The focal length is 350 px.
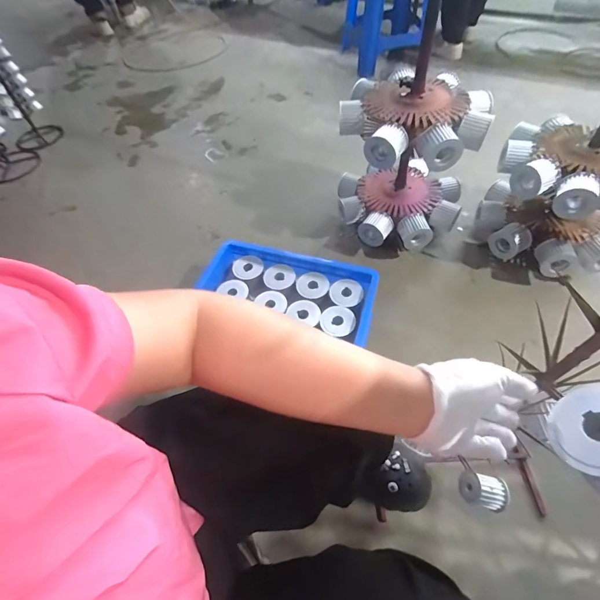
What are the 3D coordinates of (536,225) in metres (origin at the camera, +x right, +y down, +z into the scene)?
(0.594, -0.187, 0.871)

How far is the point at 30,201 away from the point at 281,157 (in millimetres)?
998

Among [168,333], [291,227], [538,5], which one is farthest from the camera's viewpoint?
[538,5]

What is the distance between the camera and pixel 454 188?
98.3cm

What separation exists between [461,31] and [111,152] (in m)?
1.62

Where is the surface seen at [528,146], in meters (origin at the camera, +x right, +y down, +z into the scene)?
(0.526, -0.353, 0.798)

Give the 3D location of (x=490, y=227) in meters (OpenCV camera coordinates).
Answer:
(0.523, -0.198, 0.951)

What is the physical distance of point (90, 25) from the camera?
2.09 m

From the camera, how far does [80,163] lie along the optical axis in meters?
1.40

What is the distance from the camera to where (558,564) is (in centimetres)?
58.3

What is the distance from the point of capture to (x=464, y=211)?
44.31 inches

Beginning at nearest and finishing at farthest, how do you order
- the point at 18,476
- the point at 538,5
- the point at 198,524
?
the point at 18,476
the point at 198,524
the point at 538,5

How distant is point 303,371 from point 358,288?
0.55m

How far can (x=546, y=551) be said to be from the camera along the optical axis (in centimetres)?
59.4

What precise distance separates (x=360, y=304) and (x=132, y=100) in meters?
1.51

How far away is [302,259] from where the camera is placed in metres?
0.85

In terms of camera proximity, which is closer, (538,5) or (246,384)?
(246,384)

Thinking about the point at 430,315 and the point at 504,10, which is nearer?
the point at 430,315

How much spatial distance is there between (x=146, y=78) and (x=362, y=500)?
2.08m

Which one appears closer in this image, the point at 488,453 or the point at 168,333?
the point at 168,333

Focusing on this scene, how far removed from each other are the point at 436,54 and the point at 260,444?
1.98 metres

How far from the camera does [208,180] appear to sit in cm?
125.8

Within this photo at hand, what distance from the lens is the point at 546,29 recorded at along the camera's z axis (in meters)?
1.65
